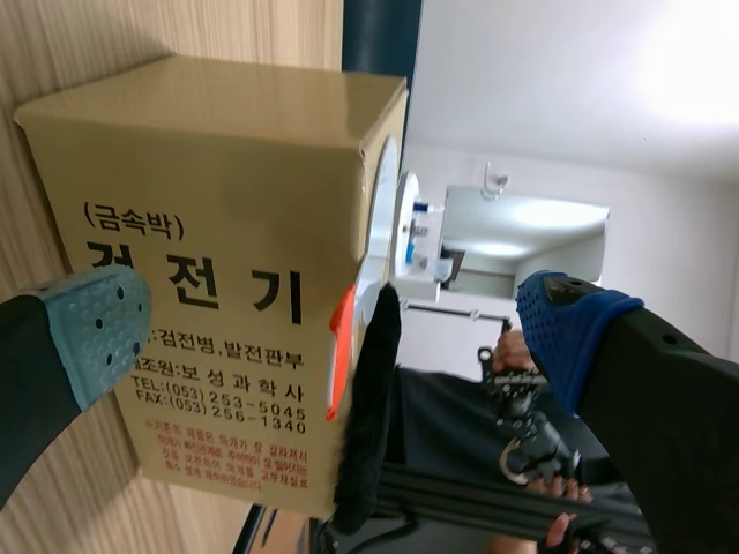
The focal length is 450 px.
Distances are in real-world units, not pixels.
Pixel 441,351 from pixel 501,255, distance? 0.98 m
Report the depth value at pixel 420,174. 2.59 m
For this image, determine the depth of pixel 441,351. 2.36 m
What's the range from the camera to pixel 501,255? 3.02 m
